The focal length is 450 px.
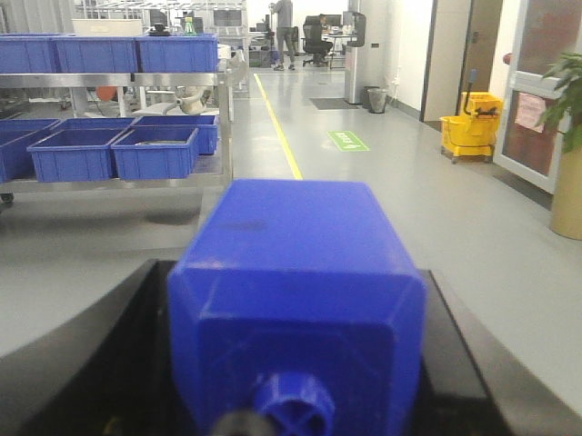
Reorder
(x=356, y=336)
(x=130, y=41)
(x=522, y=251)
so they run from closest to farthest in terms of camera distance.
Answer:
1. (x=356, y=336)
2. (x=130, y=41)
3. (x=522, y=251)

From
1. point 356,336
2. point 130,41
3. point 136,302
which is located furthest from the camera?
point 130,41

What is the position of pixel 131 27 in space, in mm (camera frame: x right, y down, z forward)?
(-694, -784, 2094)

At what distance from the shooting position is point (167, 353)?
0.297ft

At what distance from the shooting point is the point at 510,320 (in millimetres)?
1682

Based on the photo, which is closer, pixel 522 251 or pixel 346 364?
pixel 346 364

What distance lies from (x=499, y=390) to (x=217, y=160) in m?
2.338

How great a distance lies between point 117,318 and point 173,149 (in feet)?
6.431

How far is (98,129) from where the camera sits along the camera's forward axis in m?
2.411

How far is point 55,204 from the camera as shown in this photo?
2681mm

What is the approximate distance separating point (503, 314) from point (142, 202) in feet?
6.494

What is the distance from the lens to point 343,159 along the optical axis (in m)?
3.439

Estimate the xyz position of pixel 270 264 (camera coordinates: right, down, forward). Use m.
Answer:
(-0.002, 0.012, 0.078)

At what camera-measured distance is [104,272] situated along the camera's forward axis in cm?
199.6

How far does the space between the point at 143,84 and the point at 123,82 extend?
3.25 inches

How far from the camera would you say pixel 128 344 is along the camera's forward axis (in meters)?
0.086

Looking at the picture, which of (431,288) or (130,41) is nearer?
(431,288)

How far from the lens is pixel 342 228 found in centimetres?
9.1

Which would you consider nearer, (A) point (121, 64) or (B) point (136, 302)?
(B) point (136, 302)

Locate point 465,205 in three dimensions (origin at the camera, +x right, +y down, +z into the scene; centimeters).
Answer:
(107.0, 4.7, 265.9)

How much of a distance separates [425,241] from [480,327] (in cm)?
226.0

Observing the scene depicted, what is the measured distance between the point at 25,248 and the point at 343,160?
85.08 inches

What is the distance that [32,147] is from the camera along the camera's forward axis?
6.341 feet
